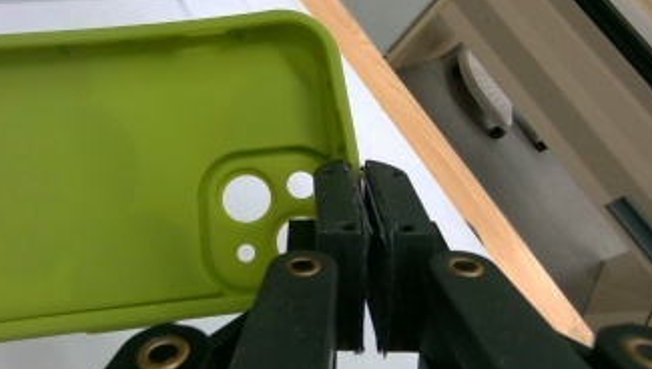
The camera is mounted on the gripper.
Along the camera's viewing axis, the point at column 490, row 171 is 1.723 meters out.
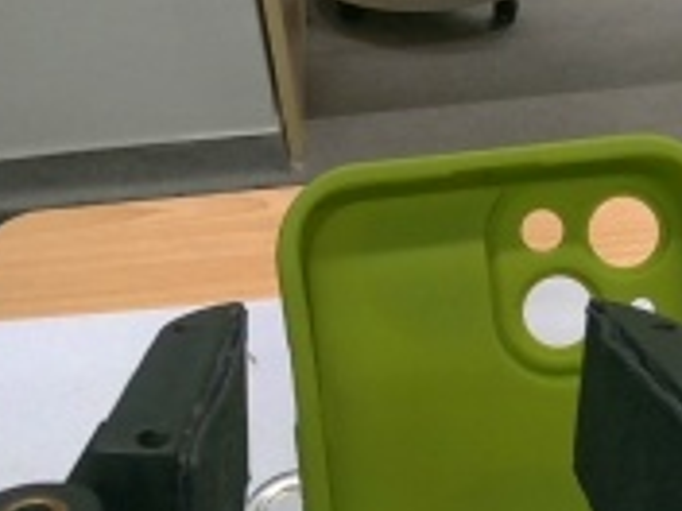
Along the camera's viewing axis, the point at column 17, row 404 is 0.271 meters out.
